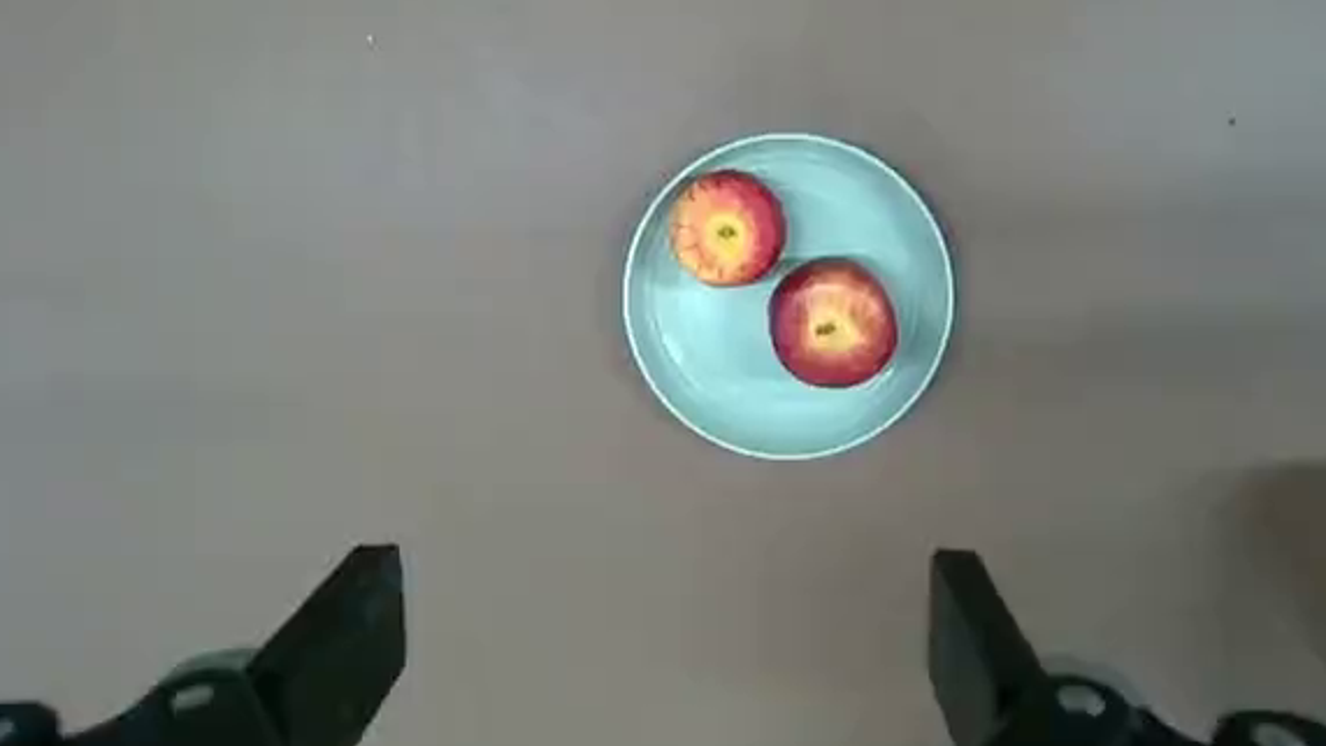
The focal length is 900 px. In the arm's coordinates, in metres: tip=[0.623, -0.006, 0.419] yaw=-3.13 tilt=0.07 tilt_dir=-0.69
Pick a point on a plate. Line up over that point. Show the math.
Plate: pixel (867, 207)
Spot straight below the gripper: (750, 296)
Gap right in the image ~ 0.071 m
Gap up in the image ~ 0.055 m
Image right, in the arm's axes = (cos(yaw), sin(yaw)) = (cos(-3.13), sin(-3.13)) = (-1.000, -0.012)
Image up, in the arm's axes = (-sin(yaw), cos(yaw)) = (0.012, -1.000)
Move = gap right * image right + gap up * image up = 0.071 * (-1.000, -0.012) + 0.055 * (0.012, -1.000) = (-0.070, -0.056) m
Target = tip + move = (0.623, -0.006) + (-0.070, -0.056) = (0.553, -0.062) m
Length of the move = sqrt((-0.070)**2 + (-0.056)**2) = 0.090 m
Already lined up (within 0.02 m)? 0.090 >= 0.02, so no
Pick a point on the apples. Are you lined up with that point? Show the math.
Apples: pixel (725, 228)
Spot straight below the gripper: (750, 296)
Gap right in the image ~ -0.012 m
Gap up in the image ~ 0.044 m
Image right, in the arm's axes = (cos(yaw), sin(yaw)) = (cos(-3.13), sin(-3.13)) = (-1.000, -0.012)
Image up, in the arm's axes = (-sin(yaw), cos(yaw)) = (0.012, -1.000)
Move = gap right * image right + gap up * image up = -0.012 * (-1.000, -0.012) + 0.044 * (0.012, -1.000) = (0.013, -0.044) m
Target = tip + move = (0.623, -0.006) + (0.013, -0.044) = (0.636, -0.050) m
Length of the move = sqrt(0.013**2 + (-0.044)**2) = 0.046 m
Lined up (within 0.02 m)? 0.046 >= 0.02, so no
